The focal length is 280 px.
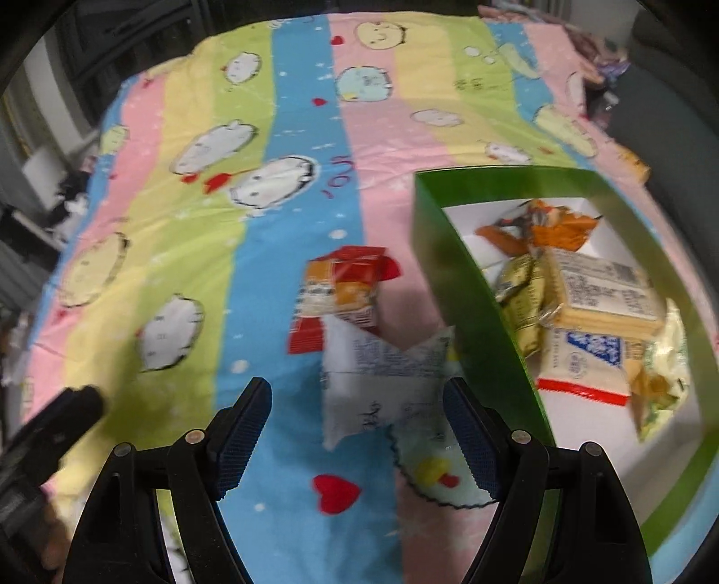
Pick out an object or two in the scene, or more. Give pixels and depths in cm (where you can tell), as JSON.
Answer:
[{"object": "green box", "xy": [477, 310], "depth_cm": 12.3}, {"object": "red-orange packet", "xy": [341, 288], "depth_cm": 18.4}, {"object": "white packet", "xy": [381, 377]}]

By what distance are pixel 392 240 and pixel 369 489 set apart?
184 mm

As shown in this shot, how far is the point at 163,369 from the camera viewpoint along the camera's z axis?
7.08 inches

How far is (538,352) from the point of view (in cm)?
12.8

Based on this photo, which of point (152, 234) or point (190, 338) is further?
point (152, 234)

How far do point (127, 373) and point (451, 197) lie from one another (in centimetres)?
30.4

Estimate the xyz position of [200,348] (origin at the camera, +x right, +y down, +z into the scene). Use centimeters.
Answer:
(-12.1, 3.2, 18.8)

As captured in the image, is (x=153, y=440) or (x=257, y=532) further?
(x=153, y=440)

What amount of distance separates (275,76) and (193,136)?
19.5 centimetres

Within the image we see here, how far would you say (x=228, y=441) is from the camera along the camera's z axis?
7.0cm

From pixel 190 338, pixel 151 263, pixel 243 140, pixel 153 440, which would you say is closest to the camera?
pixel 153 440

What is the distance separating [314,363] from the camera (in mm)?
175

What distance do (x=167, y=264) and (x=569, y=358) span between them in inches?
13.60

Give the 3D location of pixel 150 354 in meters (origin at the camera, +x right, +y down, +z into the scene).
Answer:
(-0.178, 0.041, 0.187)

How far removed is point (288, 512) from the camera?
123 millimetres

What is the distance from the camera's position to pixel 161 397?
167 millimetres

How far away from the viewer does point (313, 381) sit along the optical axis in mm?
168

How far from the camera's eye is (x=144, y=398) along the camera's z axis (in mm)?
166
